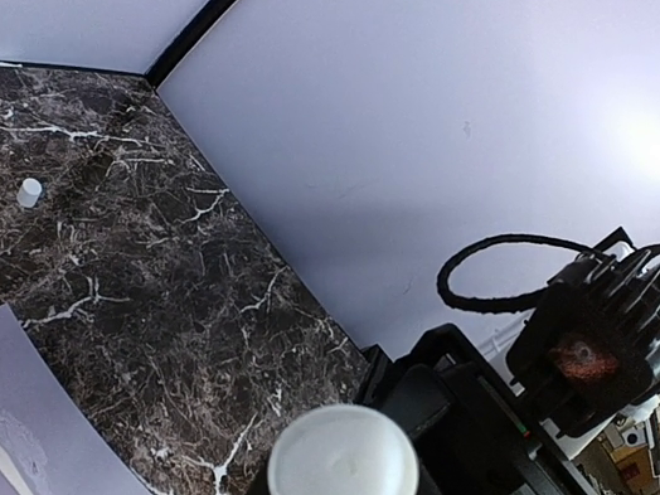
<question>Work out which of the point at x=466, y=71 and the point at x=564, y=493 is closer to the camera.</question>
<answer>The point at x=564, y=493.</answer>
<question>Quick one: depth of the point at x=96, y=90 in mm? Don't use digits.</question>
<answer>Six hundred six millimetres.</answer>
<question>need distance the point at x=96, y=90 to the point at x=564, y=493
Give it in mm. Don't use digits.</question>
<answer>Seven hundred fifty-seven millimetres.</answer>
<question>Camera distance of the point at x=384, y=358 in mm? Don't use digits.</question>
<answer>Eight hundred thirty-three millimetres.</answer>
